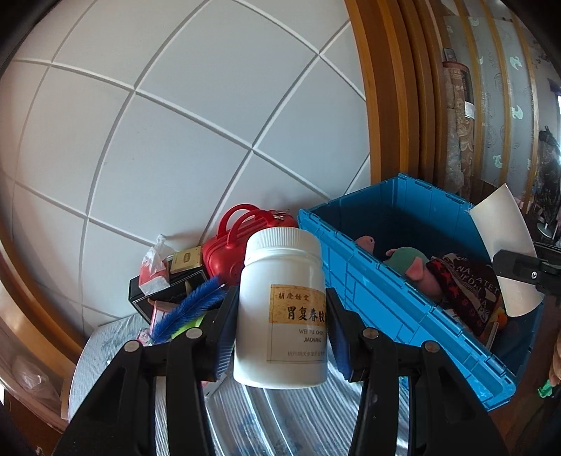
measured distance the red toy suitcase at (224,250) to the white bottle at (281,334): 493 mm
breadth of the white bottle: 41 mm
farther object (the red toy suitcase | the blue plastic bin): the blue plastic bin
